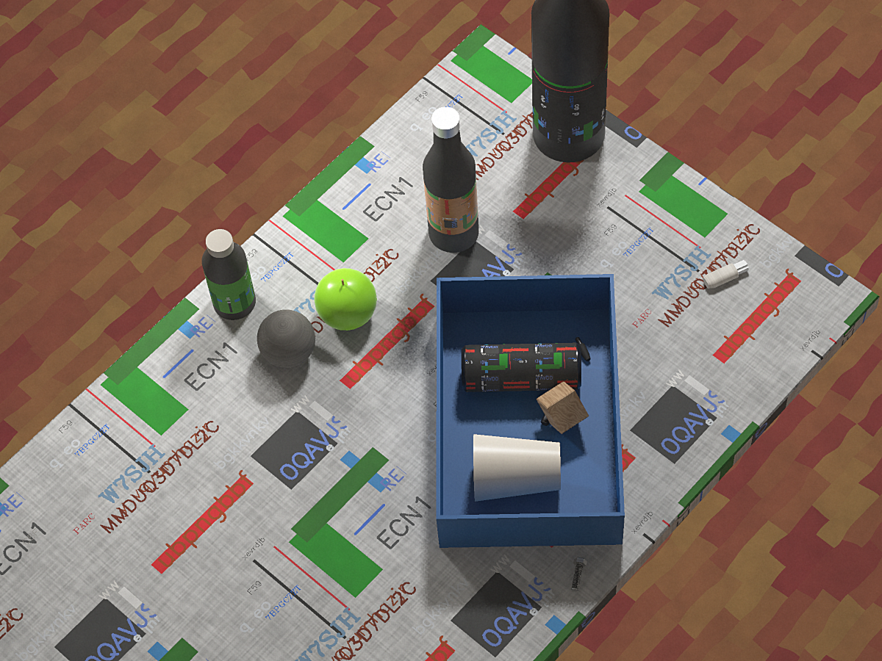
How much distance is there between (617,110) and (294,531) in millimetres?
1605

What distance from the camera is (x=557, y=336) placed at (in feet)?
8.09

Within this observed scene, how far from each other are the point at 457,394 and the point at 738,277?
0.36 m

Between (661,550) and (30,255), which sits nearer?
(661,550)

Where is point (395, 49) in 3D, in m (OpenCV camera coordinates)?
(-0.081, -0.506, 3.859)

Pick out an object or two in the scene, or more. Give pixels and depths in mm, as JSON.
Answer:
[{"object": "ball", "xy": [286, 338], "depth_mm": 2412}, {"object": "bottle", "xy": [228, 276], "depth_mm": 2418}]

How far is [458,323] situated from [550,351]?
0.448 feet

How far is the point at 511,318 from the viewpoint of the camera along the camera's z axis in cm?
248.1

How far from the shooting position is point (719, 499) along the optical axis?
339.0cm

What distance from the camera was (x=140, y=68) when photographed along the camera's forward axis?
386.3 cm

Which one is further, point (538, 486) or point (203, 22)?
point (203, 22)

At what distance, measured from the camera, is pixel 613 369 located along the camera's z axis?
7.809ft

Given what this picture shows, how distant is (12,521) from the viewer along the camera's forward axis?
2383 mm

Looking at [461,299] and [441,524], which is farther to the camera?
[461,299]

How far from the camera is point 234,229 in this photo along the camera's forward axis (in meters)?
3.68

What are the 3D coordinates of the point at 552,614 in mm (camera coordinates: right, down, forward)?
(119, 305, 2300)

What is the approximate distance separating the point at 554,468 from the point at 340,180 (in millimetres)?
494

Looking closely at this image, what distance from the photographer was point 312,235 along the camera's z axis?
255.3 centimetres
